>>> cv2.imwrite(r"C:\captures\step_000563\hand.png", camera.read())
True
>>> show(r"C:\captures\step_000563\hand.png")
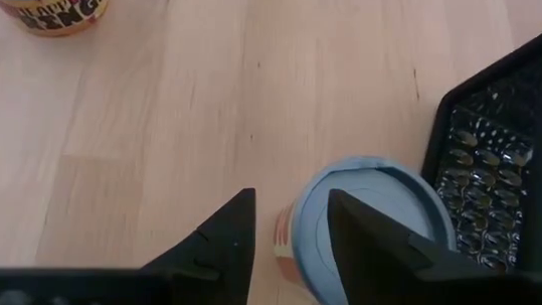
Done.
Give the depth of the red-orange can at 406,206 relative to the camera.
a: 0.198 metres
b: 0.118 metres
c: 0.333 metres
b: 0.118 metres
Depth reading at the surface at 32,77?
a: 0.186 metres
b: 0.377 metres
a: 0.186 metres
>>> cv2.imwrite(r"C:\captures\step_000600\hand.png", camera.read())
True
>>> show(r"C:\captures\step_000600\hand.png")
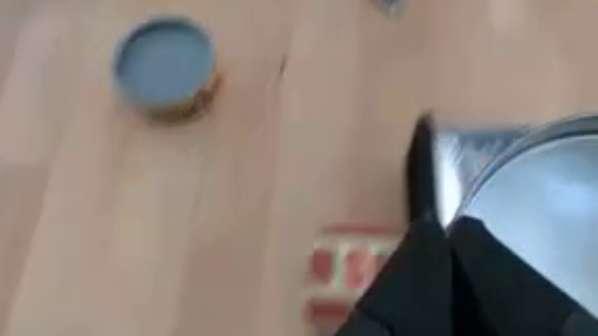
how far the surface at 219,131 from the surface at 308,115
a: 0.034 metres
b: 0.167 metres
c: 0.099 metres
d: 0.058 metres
d: 0.058 metres
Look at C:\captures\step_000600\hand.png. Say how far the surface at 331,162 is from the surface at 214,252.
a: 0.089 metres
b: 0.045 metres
a: 0.089 metres
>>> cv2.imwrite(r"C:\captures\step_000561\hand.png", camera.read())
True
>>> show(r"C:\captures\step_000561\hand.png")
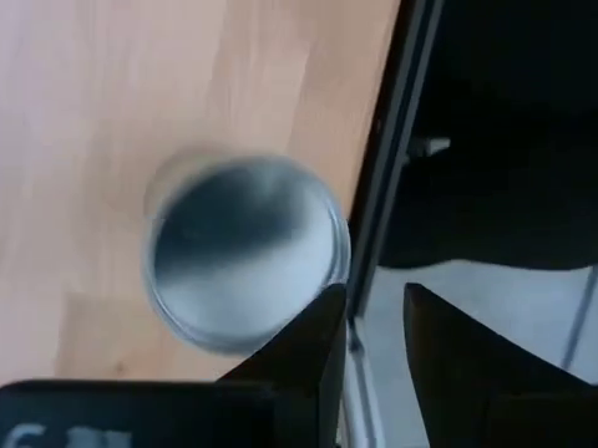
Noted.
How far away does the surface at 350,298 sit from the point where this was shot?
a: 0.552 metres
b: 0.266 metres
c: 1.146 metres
b: 0.266 metres
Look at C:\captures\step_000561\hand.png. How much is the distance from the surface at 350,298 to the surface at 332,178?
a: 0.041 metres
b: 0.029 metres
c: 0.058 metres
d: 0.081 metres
d: 0.081 metres
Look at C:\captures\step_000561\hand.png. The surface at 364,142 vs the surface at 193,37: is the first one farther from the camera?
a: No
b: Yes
b: Yes
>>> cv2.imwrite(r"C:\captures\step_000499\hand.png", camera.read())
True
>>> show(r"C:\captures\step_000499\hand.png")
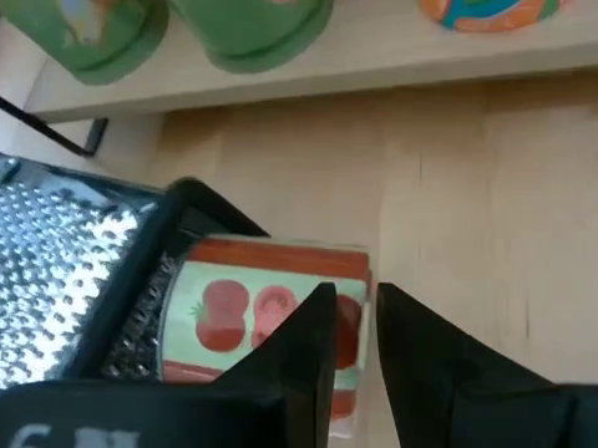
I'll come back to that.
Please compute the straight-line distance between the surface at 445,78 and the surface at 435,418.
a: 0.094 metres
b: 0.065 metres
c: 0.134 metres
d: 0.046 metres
c: 0.134 metres
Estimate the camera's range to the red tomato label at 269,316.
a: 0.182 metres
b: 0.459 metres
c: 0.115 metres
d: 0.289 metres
c: 0.115 metres
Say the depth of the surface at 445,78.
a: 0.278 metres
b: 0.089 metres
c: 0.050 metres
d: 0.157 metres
d: 0.157 metres
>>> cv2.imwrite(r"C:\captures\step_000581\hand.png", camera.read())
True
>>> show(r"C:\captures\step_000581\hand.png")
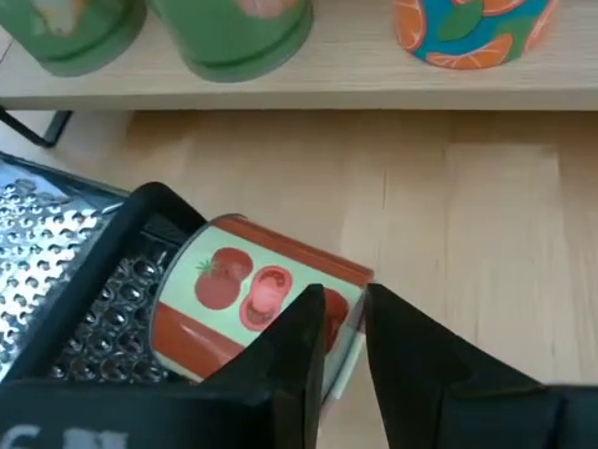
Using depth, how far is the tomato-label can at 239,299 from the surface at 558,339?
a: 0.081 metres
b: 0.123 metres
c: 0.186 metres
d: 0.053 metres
b: 0.123 metres
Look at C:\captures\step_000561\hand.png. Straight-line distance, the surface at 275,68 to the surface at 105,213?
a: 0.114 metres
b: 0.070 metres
a: 0.114 metres
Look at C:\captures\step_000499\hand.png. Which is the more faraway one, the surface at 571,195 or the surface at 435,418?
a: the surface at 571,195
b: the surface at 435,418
a: the surface at 571,195
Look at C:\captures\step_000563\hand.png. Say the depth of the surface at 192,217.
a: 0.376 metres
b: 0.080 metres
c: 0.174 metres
c: 0.174 metres
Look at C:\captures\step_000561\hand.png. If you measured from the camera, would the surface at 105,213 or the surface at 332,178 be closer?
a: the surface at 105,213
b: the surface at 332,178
a: the surface at 105,213
